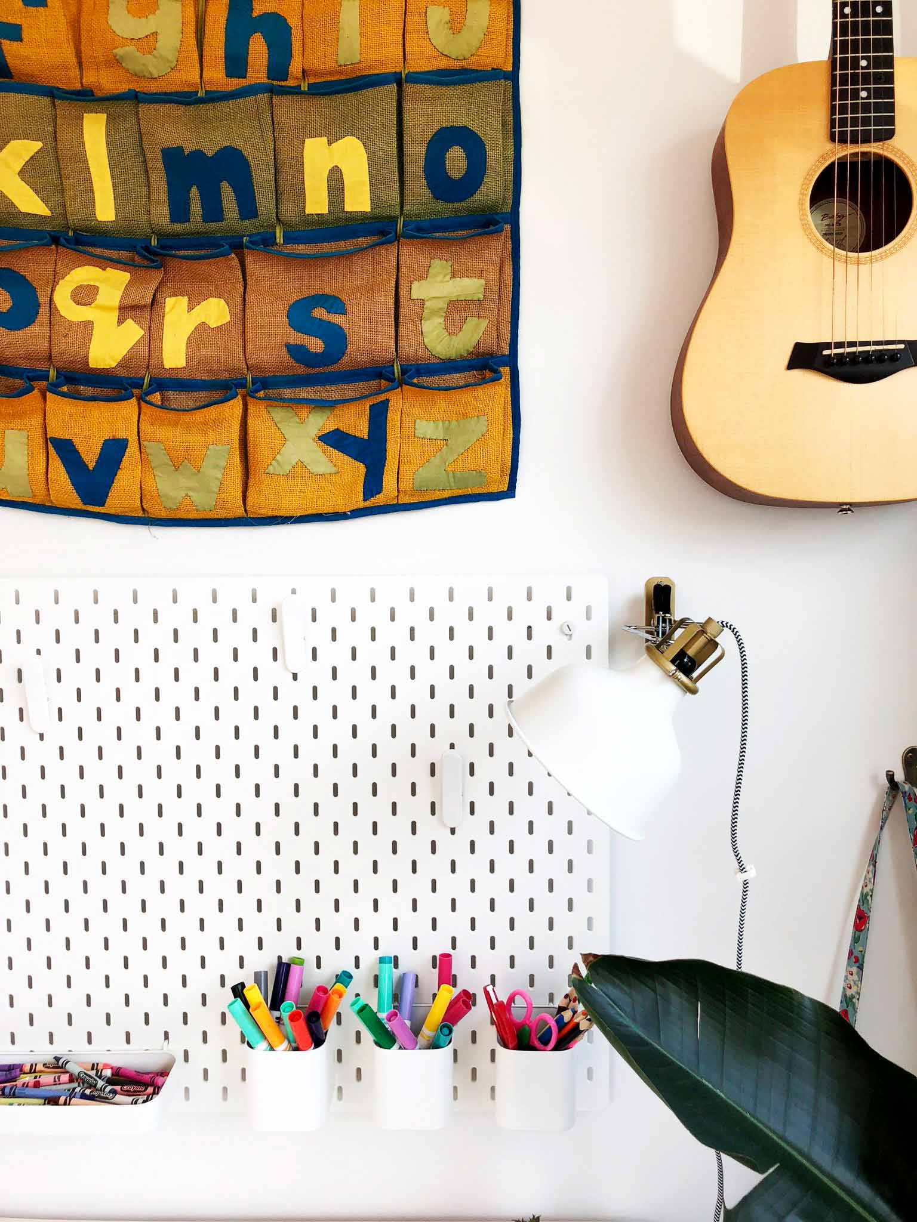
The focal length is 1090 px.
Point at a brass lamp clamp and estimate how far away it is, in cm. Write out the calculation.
Position in the image: (677, 637)
Edges: (646, 584), (702, 677)
Span in the image = √((702 − 646)² + (677 − 584)²) = 109 px
Physical span ≈ 9.8 cm
Distance = focal length × physical span / span in the image = 1090 × 9.8 / 109 = 98.0 cm
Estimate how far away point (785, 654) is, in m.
1.138
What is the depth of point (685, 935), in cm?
114.0
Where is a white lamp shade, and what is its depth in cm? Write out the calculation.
Position in the image: (605, 738)
Edges: (545, 677), (664, 797)
Span in the image = √((664 − 545)² + (797 − 677)²) = 169 px
Physical span ≈ 14.5 cm
Distance = focal length × physical span / span in the image = 1090 × 14.5 / 169 = 93.5 cm
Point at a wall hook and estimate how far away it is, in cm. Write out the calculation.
Position in the image: (452, 788)
Edges: (451, 750), (452, 826)
Span in the image = √((452 − 451)² + (826 − 750)²) = 76 px
Physical span ≈ 7.6 cm
Distance = focal length × physical span / span in the image = 1090 × 7.6 / 76 = 109.0 cm
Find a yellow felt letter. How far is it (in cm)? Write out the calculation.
Position in the image: (99, 165)
Edges: (92, 115), (107, 220)
Span in the image = √((107 − 92)² + (220 − 115)²) = 106 px
Physical span ≈ 10.6 cm
Distance = focal length × physical span / span in the image = 1090 × 10.6 / 106 = 109.0 cm
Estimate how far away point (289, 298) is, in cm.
109.6
